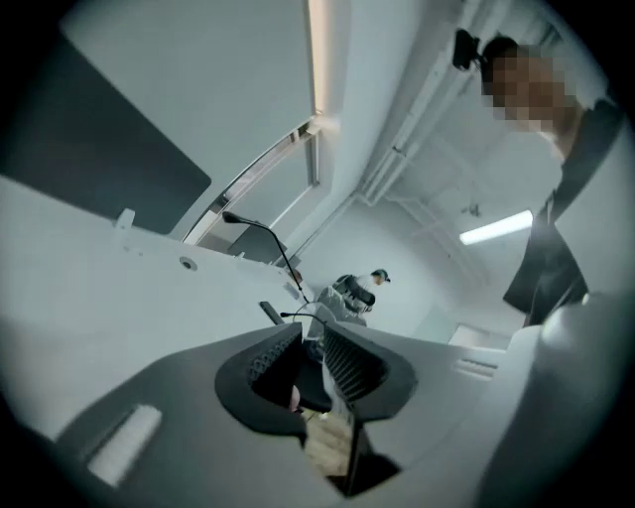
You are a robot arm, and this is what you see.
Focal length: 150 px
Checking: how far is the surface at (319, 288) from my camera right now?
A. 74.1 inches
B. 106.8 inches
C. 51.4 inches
B

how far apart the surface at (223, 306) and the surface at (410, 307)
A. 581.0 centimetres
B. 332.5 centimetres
B

